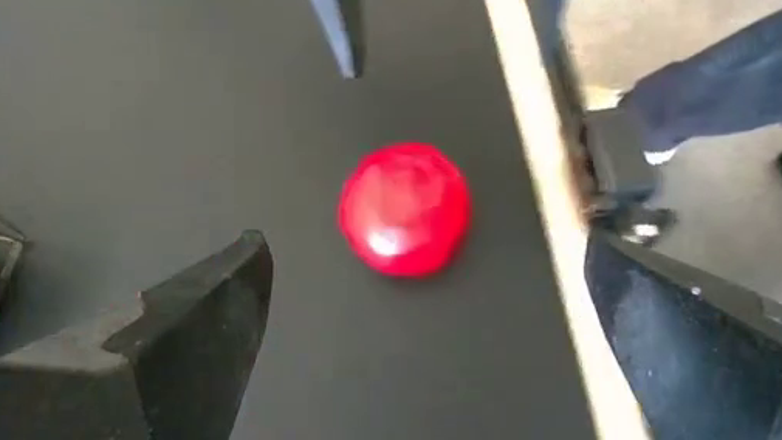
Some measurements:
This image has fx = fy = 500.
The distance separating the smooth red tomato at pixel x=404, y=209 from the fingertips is 12.1 centimeters.
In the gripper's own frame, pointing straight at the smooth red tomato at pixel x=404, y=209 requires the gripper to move down.
